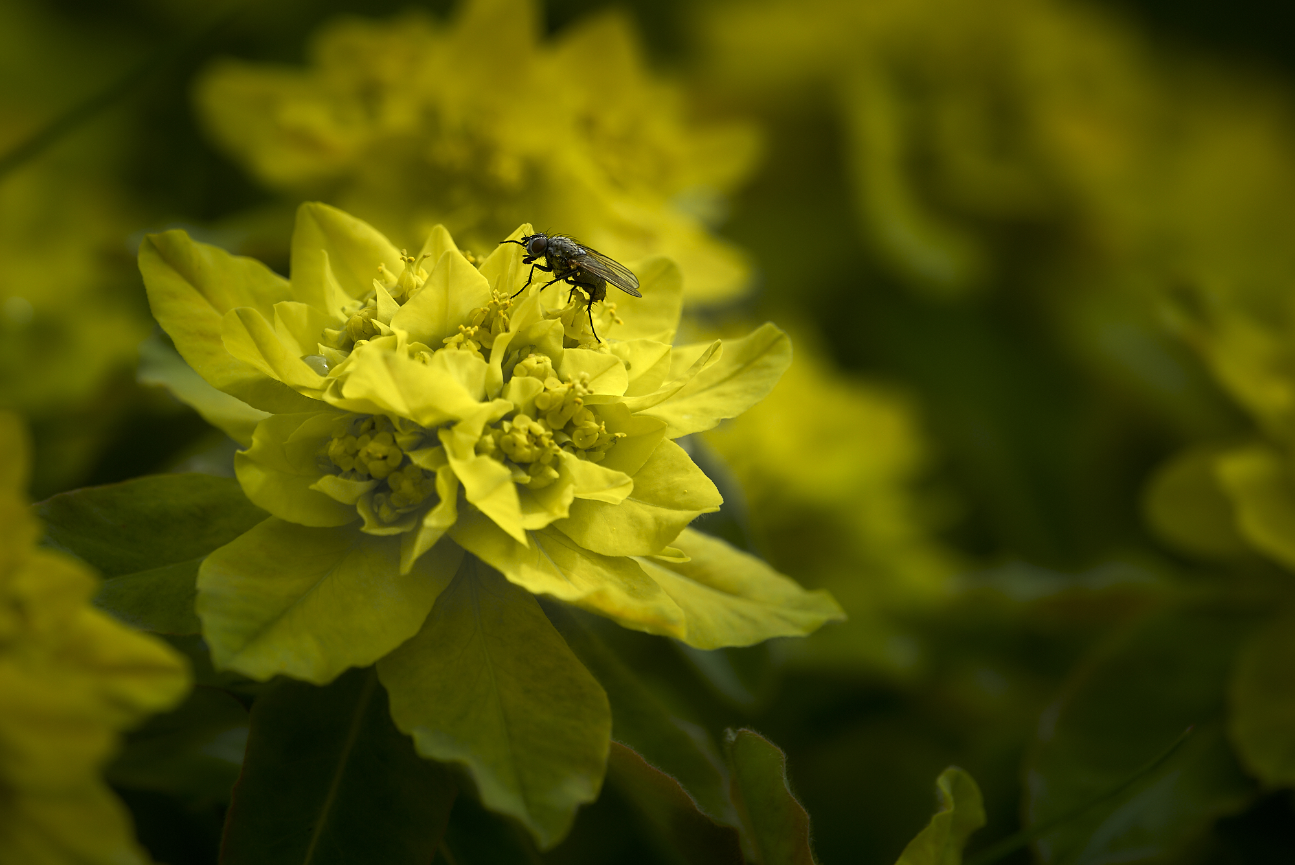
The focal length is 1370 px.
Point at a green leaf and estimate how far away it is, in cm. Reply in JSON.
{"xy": [502, 702], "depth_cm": 6.5}
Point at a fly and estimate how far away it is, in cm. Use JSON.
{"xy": [575, 268], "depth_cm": 7.4}
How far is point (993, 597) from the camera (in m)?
0.10
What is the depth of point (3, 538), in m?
0.06
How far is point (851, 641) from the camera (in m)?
0.10
